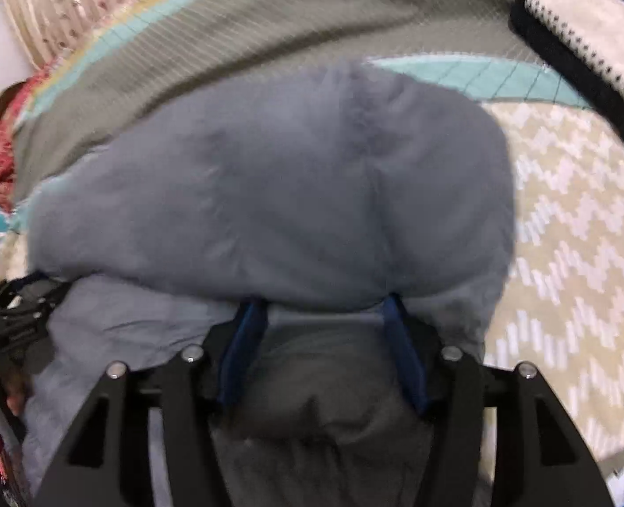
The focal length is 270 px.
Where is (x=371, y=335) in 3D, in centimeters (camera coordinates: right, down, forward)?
(2.5, 3.5, 11.1)

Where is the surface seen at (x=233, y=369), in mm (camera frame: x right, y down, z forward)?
(-26, 38, 82)

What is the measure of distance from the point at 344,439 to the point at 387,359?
1.43 inches

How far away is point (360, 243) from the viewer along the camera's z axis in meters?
0.100

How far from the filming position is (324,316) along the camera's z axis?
0.387 ft

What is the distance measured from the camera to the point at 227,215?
0.108 m

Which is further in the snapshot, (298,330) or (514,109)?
(514,109)

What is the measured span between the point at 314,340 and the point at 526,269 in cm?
13.3

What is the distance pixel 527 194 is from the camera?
0.152 meters

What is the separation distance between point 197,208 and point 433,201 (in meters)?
0.096

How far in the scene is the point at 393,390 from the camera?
0.288 ft

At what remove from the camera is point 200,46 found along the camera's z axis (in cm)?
27.9

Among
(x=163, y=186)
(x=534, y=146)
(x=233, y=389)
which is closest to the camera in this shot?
(x=233, y=389)

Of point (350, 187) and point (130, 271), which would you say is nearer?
point (350, 187)

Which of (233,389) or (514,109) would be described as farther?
(514,109)

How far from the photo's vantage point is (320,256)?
104mm

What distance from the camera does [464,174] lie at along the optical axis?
0.089 m

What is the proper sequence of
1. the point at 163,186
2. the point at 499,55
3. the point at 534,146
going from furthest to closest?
the point at 499,55, the point at 534,146, the point at 163,186

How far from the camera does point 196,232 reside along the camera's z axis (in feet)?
0.365

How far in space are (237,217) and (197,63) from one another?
33.1 centimetres

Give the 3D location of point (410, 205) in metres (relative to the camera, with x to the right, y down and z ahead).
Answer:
(0.035, -0.017, 0.093)

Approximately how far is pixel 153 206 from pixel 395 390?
132mm

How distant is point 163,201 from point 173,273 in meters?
0.034
